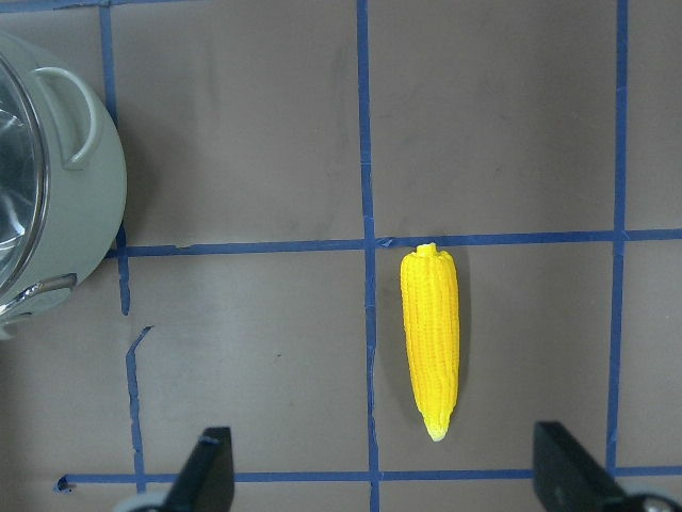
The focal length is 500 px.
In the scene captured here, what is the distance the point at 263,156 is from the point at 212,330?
17.4 cm

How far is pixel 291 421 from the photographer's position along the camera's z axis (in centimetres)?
48.7

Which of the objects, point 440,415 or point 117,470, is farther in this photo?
point 117,470

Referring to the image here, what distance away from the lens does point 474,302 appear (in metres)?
0.467

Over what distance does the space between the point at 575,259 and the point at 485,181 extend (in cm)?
11.1

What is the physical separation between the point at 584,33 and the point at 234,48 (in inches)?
12.25

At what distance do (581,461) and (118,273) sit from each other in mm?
451

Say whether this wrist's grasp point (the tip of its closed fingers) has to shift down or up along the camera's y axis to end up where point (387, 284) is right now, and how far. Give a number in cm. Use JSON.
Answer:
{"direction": "up", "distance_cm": 3.2}

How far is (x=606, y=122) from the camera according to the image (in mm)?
442

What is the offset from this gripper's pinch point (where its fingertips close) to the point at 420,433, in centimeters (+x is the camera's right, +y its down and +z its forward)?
(6.4, 11.4, 32.4)

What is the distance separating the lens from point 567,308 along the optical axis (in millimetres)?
464

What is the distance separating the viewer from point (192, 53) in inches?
17.76

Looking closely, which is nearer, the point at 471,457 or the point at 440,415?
the point at 440,415

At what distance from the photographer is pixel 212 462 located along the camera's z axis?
125 mm

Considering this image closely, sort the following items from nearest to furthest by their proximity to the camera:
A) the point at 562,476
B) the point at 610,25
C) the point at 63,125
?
the point at 562,476
the point at 63,125
the point at 610,25

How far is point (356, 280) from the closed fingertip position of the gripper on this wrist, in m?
0.311

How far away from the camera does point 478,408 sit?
1.571 feet

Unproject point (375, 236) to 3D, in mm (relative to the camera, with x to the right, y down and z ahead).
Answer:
(31, -20, 464)

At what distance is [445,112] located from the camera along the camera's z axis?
0.448m

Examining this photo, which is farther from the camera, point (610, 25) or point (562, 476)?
point (610, 25)

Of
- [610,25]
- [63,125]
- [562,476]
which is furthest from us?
[610,25]

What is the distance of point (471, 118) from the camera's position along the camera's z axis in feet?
1.469

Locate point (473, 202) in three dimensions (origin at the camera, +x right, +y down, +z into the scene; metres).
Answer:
(0.121, -0.051, 0.456)

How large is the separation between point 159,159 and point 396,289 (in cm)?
25.4

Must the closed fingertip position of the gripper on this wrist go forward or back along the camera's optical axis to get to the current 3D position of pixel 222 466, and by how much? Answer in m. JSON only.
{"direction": "back", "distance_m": 0.027}

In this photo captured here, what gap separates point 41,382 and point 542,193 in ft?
1.703

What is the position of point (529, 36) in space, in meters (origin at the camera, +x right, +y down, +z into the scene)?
(0.165, -0.195, 0.437)
